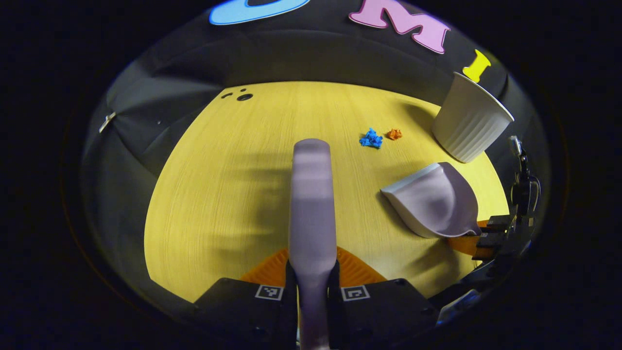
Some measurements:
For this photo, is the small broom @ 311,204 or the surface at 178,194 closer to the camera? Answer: The small broom @ 311,204
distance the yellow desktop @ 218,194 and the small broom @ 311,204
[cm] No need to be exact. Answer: 19 cm
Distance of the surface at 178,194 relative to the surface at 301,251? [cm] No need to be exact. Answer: 28 cm
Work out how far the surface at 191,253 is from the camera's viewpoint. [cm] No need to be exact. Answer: 16 cm
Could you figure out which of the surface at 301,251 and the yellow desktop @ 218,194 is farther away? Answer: The yellow desktop @ 218,194
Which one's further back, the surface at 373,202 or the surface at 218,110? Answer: The surface at 218,110
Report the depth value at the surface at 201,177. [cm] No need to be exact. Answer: 24 cm
